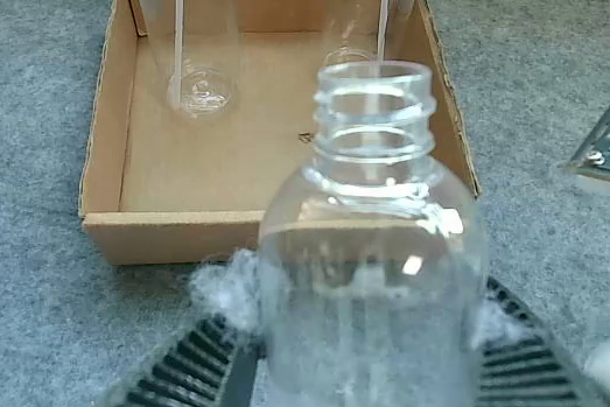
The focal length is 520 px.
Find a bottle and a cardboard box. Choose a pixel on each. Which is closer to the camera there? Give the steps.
Bottle: pixel (376, 250), depth ≈ 10.0 cm
Cardboard box: pixel (175, 190), depth ≈ 25.3 cm
Comparison: 10.0 < 25.3
Answer: bottle
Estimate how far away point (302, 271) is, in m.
0.10
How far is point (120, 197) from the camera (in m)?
0.25
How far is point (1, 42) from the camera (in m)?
0.30
